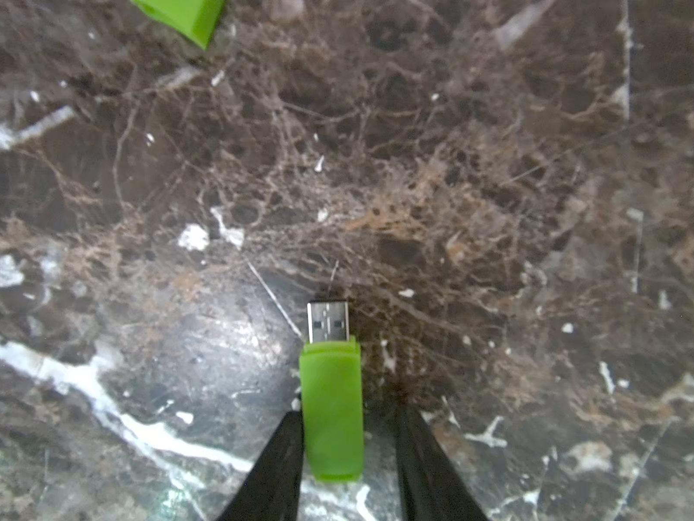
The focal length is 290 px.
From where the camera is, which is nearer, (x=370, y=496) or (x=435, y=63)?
(x=435, y=63)

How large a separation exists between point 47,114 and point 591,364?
182mm

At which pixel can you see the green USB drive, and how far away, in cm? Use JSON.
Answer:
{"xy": [331, 407], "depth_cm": 8.7}

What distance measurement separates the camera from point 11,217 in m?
0.093

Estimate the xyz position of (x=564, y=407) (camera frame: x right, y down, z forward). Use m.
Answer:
(0.071, 0.045, 0.094)

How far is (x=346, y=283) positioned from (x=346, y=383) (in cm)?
2.8

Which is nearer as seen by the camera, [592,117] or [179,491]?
[592,117]

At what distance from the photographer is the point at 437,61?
0.081 meters

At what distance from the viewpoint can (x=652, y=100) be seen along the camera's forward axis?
0.080 m

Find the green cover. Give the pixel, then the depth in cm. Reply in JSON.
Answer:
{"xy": [179, 18], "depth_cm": 7.5}

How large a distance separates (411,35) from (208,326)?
101 mm

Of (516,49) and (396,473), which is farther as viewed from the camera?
(396,473)

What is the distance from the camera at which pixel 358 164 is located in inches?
3.39

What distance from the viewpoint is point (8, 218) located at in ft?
0.305

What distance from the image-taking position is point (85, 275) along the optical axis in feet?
0.310

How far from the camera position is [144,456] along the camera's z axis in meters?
0.104

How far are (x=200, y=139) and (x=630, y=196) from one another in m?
0.128

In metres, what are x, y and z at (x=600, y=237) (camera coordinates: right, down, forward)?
(0.076, -0.006, 0.086)

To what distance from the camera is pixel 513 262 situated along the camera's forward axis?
0.088 metres
